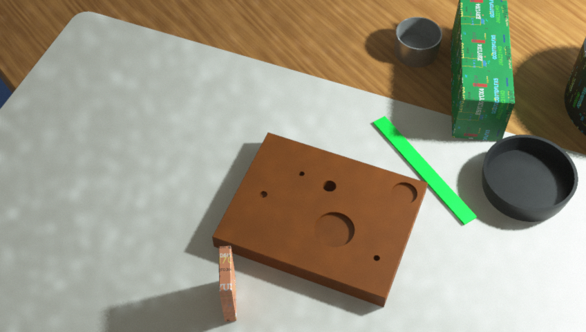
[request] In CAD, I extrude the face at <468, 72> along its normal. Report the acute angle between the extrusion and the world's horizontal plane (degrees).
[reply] 90
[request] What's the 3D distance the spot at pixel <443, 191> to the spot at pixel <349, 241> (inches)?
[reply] 4
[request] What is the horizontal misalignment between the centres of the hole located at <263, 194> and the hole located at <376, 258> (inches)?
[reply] 5
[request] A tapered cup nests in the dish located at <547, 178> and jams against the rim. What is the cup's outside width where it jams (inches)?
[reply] 3
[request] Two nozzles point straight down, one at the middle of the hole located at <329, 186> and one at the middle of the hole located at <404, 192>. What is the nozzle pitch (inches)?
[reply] 3
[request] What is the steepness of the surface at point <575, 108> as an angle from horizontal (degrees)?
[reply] 88
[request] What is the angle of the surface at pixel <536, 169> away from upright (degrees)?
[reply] 90
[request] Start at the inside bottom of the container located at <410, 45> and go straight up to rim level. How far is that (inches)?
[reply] 1
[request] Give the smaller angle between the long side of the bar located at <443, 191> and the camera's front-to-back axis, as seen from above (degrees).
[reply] 32
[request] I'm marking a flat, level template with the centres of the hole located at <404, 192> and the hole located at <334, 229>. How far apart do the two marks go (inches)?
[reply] 3
